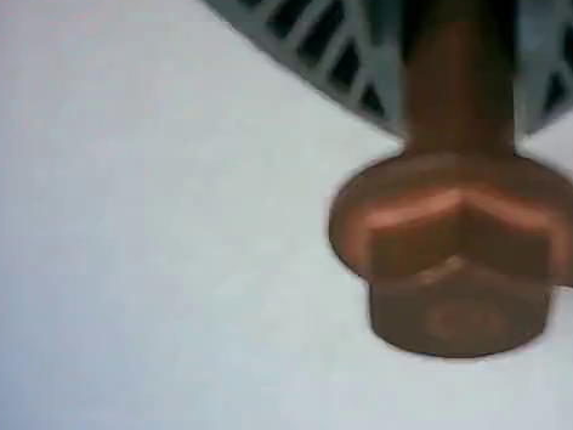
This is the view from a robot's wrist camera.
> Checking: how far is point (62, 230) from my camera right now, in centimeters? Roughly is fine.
~36 cm
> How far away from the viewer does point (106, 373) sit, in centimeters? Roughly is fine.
~32 cm
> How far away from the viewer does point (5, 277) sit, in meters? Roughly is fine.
~0.35 m
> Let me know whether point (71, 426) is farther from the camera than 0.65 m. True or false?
False
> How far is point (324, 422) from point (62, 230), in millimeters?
~203 mm
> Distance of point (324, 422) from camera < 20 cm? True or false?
False
